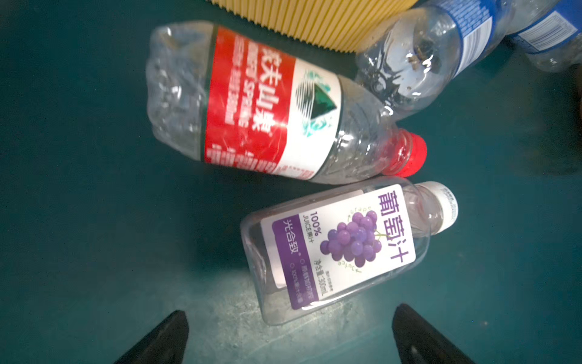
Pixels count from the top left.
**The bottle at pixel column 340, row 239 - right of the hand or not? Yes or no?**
Yes.

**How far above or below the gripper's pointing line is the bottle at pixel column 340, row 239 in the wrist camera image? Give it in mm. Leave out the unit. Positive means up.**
+15

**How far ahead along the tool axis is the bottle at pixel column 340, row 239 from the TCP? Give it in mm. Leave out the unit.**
35

